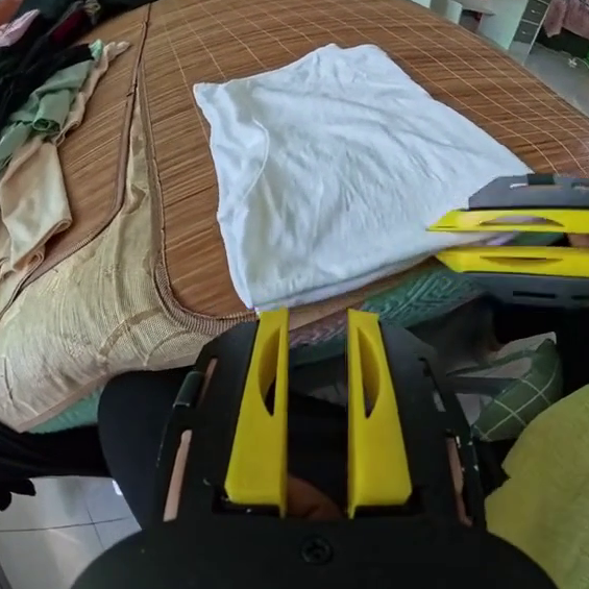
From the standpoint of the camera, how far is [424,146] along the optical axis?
30.2cm

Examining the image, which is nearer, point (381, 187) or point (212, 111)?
point (381, 187)

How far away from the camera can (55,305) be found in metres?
0.26

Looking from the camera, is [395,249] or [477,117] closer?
[395,249]

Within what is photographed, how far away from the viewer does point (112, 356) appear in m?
0.25

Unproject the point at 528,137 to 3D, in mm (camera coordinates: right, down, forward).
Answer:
(341, -247, 322)

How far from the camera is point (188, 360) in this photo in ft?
0.88

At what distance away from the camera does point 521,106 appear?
1.244 feet

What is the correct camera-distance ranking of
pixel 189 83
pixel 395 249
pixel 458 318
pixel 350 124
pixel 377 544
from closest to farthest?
pixel 377 544 → pixel 395 249 → pixel 350 124 → pixel 189 83 → pixel 458 318

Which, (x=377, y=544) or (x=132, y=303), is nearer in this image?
(x=377, y=544)

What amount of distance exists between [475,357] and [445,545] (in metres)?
0.97

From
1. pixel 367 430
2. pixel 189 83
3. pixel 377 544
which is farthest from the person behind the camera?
pixel 189 83

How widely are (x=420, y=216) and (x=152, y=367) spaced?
0.29m

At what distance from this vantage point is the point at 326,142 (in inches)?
12.90

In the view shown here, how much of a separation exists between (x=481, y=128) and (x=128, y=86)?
2.270 ft

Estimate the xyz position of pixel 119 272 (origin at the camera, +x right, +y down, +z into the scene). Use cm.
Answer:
(-17.8, -2.5, 27.2)

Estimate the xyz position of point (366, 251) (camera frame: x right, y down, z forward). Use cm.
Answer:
(6.0, -3.7, 24.2)

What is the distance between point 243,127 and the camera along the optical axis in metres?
0.36

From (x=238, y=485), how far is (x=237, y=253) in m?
0.21

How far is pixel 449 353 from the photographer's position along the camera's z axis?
0.85 m

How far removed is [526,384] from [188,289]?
392mm

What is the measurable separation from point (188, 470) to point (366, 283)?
0.22m

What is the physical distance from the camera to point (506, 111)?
1.228ft
